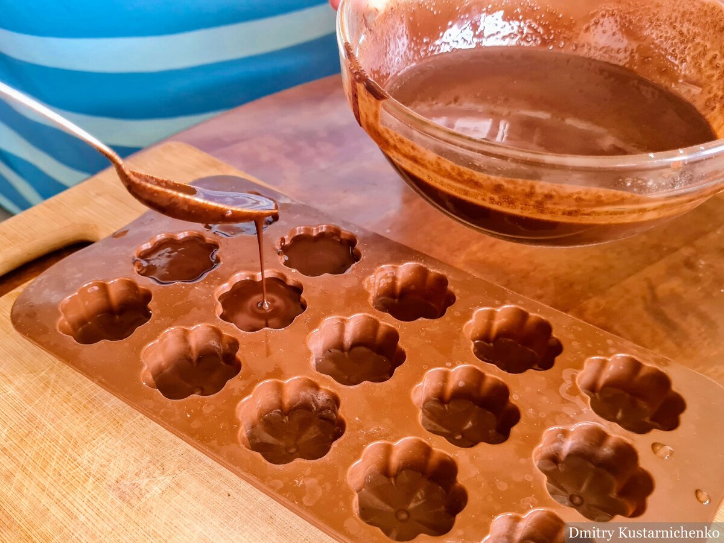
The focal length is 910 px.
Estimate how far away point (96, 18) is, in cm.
41.3
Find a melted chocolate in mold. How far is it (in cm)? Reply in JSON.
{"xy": [178, 258], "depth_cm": 30.7}
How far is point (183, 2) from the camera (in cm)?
42.3
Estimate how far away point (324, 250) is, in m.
0.312
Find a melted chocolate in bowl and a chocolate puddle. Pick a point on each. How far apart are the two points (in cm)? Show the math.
Melted chocolate in bowl: at (548, 102), depth ≈ 28.2 cm
Chocolate puddle: at (253, 303), depth ≈ 29.3 cm
Difference in the image plane ≈ 11.2 cm
Depth difference = 29.3 - 28.2 = 1.1 cm
Straight-line distance = √(difference in the image plane² + depth difference²) = √(11.2² + 1.1²) = 11.3 cm
